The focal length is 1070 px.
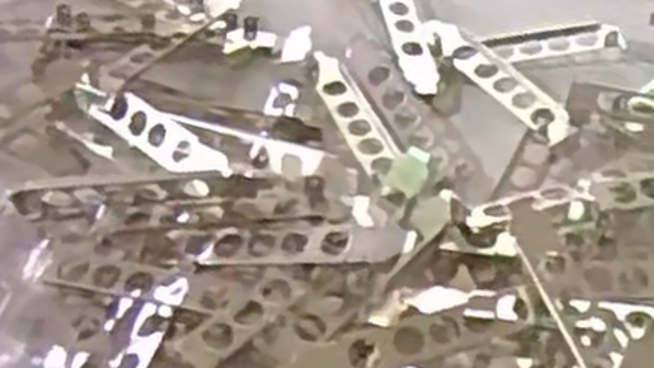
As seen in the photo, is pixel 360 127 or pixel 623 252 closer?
pixel 623 252

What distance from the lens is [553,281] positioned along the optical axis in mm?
437

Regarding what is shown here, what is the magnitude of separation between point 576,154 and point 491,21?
11.1 centimetres

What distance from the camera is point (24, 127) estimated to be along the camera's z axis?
0.558 meters

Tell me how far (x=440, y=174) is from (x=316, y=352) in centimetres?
12.4

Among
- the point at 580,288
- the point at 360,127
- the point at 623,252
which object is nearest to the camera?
the point at 580,288

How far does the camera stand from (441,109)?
1.847 ft

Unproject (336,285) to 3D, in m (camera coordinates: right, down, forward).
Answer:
(0.004, 0.042, 0.454)

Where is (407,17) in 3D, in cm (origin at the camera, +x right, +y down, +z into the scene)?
(4.5, -9.4, 59.8)

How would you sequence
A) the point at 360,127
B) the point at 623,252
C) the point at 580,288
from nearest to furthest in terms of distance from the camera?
the point at 580,288
the point at 623,252
the point at 360,127

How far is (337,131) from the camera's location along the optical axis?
1.780 feet

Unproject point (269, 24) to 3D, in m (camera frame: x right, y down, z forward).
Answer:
(-0.032, -0.091, 0.614)

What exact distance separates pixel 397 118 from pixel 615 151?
0.112m

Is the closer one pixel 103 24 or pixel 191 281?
pixel 191 281

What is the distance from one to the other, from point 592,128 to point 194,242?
0.203 meters

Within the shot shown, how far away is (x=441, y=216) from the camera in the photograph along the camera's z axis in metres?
0.486

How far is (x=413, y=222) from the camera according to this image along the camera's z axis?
48.0 centimetres

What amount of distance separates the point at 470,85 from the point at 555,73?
0.050 metres

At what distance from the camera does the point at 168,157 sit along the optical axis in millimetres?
515

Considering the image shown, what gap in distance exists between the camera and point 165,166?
1.685 feet

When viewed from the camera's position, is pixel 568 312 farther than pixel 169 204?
No

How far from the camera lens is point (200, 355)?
42.3 centimetres

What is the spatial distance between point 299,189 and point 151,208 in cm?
6.8
